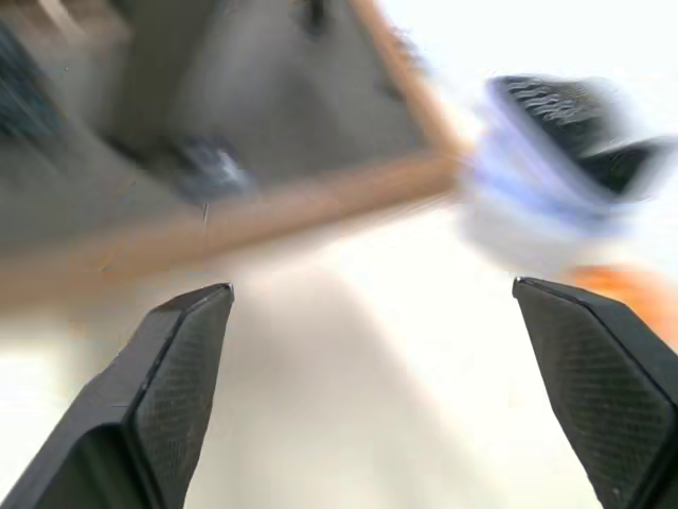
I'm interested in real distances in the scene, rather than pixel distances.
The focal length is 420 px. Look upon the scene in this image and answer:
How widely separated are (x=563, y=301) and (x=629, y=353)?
0.019 m

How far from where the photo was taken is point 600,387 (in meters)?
0.070

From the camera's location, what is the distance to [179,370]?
0.071 m

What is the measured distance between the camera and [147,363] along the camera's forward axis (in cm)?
6.4

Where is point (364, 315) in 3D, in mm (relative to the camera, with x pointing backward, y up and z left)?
(-315, -45, -23)

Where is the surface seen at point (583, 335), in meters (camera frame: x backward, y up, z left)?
(-0.075, -0.014, -0.045)

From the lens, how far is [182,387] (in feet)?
0.235

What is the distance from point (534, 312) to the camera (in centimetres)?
9.6

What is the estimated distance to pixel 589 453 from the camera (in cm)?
7.4

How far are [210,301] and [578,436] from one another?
76 millimetres

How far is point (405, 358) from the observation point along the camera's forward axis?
0.301 meters

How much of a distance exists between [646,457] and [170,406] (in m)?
0.073

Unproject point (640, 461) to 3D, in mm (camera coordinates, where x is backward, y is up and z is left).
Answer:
(-62, -31, -46)

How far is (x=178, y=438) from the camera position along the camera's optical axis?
0.227 feet

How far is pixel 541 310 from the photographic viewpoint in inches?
3.61

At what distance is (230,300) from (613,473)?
0.274ft

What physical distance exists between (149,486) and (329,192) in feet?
0.357

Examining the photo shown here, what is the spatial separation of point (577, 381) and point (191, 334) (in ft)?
0.236
